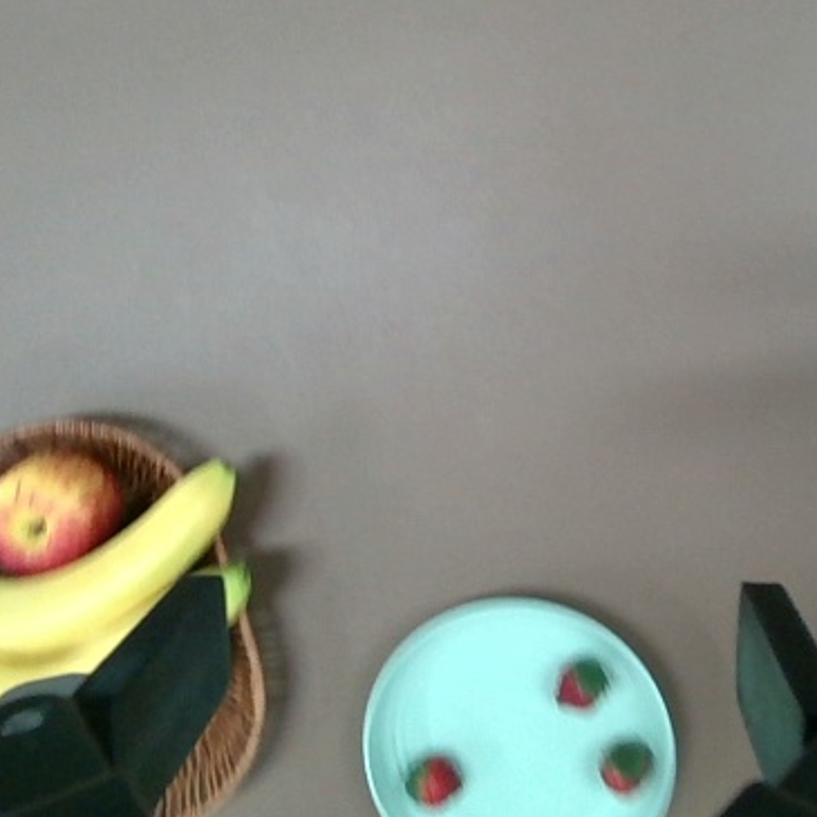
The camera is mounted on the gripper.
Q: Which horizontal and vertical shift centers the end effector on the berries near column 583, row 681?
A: 3.7 cm to the right, 21.0 cm down
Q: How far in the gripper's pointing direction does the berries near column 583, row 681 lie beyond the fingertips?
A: 36.7 cm
